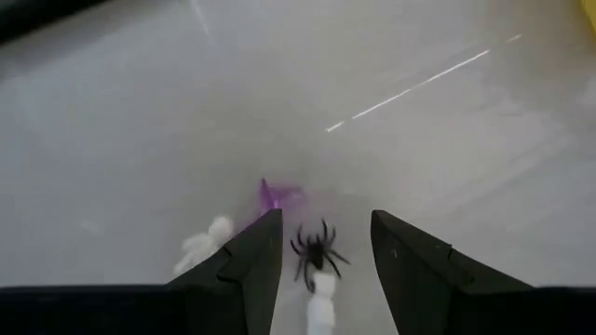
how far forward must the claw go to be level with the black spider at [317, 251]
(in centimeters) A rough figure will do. 4 cm
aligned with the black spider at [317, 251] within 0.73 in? no
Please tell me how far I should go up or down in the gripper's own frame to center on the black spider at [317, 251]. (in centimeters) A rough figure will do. 4 cm down
